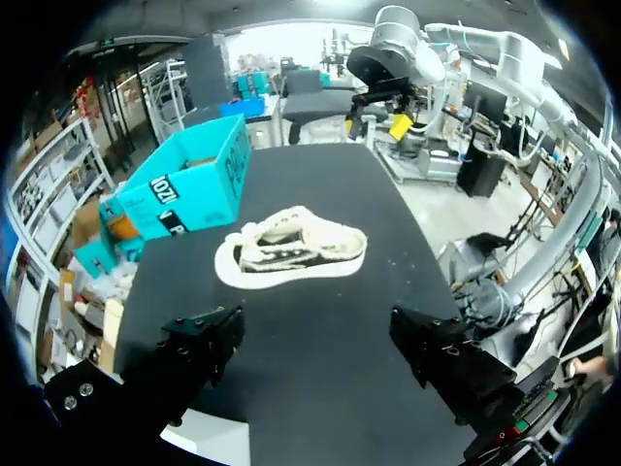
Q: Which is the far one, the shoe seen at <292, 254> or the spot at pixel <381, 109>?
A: The spot at pixel <381, 109> is deeper.
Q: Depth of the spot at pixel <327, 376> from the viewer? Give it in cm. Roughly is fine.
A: Roughly 24cm from the viewpoint.
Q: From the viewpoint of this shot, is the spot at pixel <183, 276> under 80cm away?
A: yes
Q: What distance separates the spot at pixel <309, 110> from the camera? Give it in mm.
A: It's roughly 1128mm from the lens.
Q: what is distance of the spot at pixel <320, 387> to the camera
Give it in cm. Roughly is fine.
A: Roughly 23cm from the viewpoint.
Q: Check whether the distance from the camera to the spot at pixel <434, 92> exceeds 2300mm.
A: no
